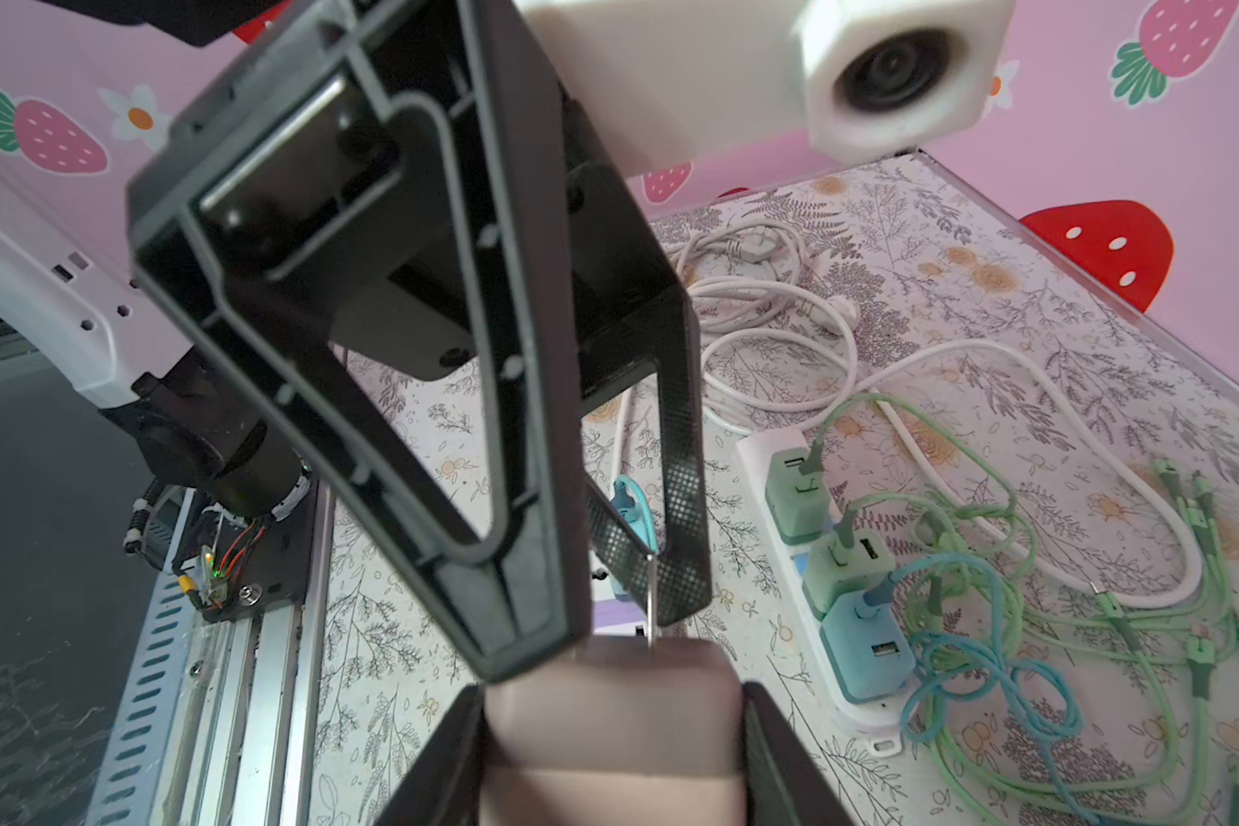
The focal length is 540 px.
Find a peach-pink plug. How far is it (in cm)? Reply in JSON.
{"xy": [606, 777], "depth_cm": 8.1}
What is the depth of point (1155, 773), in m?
0.288
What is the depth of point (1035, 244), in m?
0.569
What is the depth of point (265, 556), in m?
0.419
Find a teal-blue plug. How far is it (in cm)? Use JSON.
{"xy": [865, 645], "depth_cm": 27.1}
